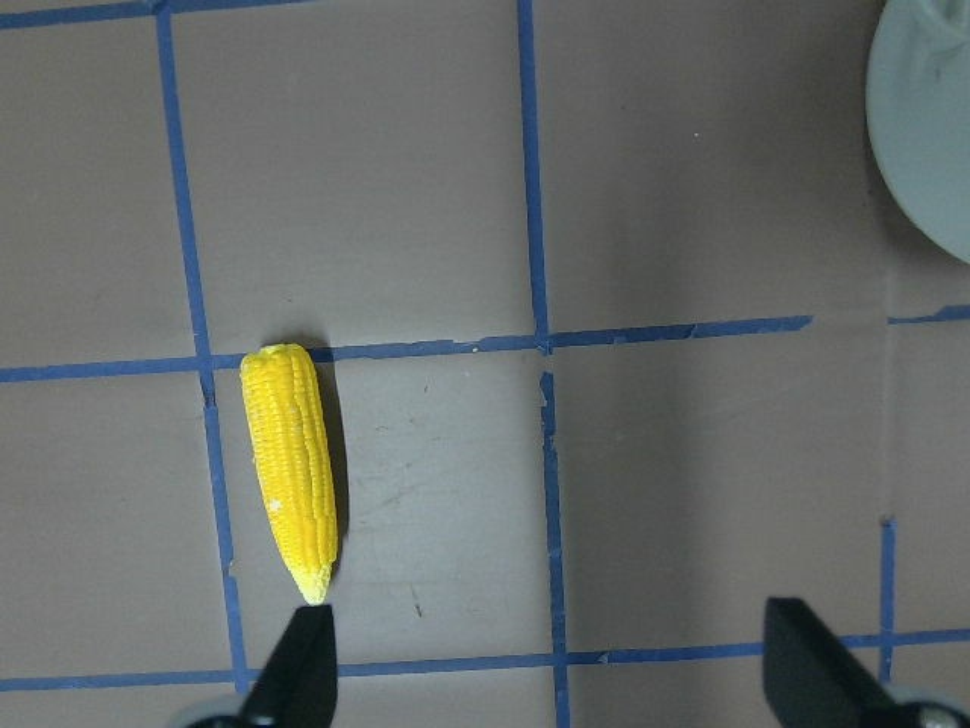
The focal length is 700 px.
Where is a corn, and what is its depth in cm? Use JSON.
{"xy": [281, 393], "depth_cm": 46.4}
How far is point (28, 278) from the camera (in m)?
0.50
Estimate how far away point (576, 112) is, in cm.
47.3
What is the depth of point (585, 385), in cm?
50.1
